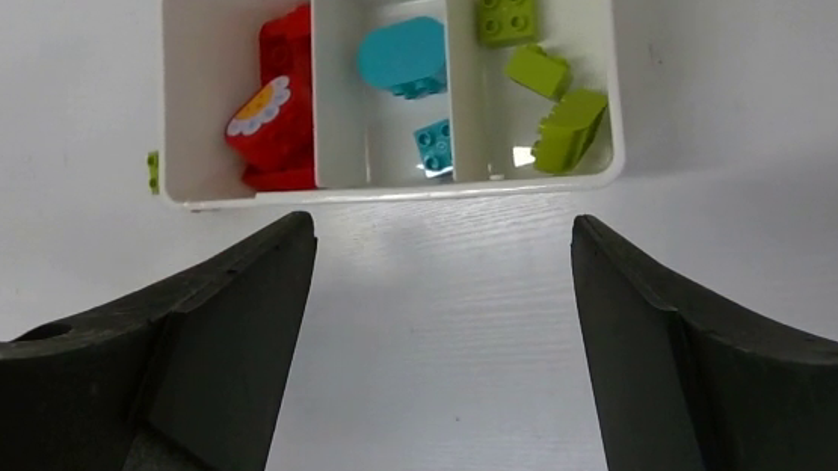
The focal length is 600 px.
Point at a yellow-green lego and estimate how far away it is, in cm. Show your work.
Pixel: (508, 8)
Opposite edges: (477, 19), (536, 13)
Apparent size = √((536 - 477)² + (19 - 13)²) = 59 px
Real size ≈ 3.6 cm
Depth = focal length · real size / apparent size = 600 · 3.6 / 59 = 36.6 cm
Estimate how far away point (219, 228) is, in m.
0.45
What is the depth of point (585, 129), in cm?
31.1
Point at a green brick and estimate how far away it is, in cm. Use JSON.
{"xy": [568, 129], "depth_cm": 30.9}
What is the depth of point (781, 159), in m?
0.32
